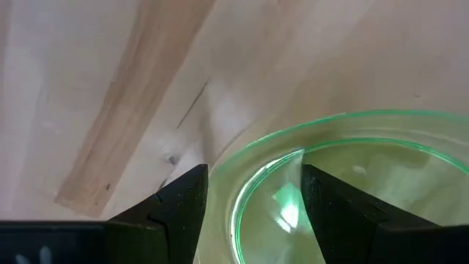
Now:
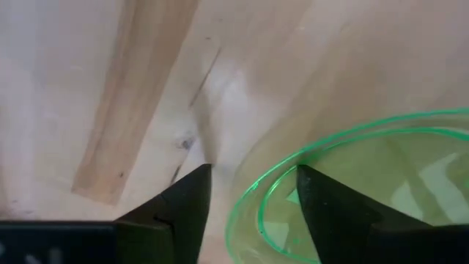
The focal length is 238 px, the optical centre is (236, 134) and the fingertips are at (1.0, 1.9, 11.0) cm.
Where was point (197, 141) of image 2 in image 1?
[184, 157]
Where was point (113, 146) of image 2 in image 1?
[104, 157]
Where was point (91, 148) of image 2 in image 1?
[83, 157]
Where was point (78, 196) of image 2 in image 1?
[61, 207]
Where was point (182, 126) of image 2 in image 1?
[170, 142]
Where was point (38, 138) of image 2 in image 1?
[31, 147]
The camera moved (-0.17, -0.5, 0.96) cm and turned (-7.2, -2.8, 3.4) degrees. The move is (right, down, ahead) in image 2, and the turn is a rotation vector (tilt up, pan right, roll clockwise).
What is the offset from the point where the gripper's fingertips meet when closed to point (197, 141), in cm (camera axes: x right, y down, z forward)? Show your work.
Same point in image 1: (184, 157)
Lens distortion: small
With the camera's turn undone = (184, 157) rotated by (7.2, 2.8, -3.4) degrees = (197, 130)
Disparity in y = 130 − 141 = -11 px
Pixels from centre = 130 − 134 = -4 px
Depth = (focal length × move down − pixels from centre × move ahead) ÷ disparity = (238 × (-0.5) − (-4) × 0.96) ÷ (-11) = (-119 − (-3.84)) ÷ (-11) = -115.16 ÷ (-11) = 10.5 cm
Right of the camera = (x − centre x) × depth ÷ focal length = (197 − 236) × 10.5 ÷ 238 = -1.7 cm
Down from the camera = (y − centre y) × depth ÷ focal length = (141 − 134) × 10.5 ÷ 238 = 0.3 cm
From the fingertips = (right, down, depth) − fingertips = (-1.7, 0.3, 10.5) − (1.0, 1.9, 11.0) = (-2.7, -1.6, -0.5) cm
Is that point where the fingertips would close? maybe
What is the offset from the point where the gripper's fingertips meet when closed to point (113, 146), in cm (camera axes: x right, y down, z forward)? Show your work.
Same point in image 1: (104, 157)
Lens distortion: small
With the camera's turn undone = (104, 157) rotated by (7.2, 2.8, -3.4) degrees = (120, 134)
Disparity in y = 134 − 146 = -12 px
Pixels from centre = 134 − 134 = 0 px
Depth = (focal length × move down − pixels from centre × move ahead) ÷ disparity = (238 × (-0.5) − 0 × 0.96) ÷ (-12) = (-119 − 0) ÷ (-12) = -119 ÷ (-12) = 9.9 cm
Right of the camera = (x − centre x) × depth ÷ focal length = (113 − 236) × 9.9 ÷ 238 = -5.1 cm
Down from the camera = (y − centre y) × depth ÷ focal length = (146 − 134) × 9.9 ÷ 238 = 0.5 cm
From the fingertips = (right, down, depth) − fingertips = (-5.1, 0.5, 9.9) − (1.0, 1.9, 11.0) = (-6.1, -1.4, -1.1) cm
Is that point where the fingertips would close? no
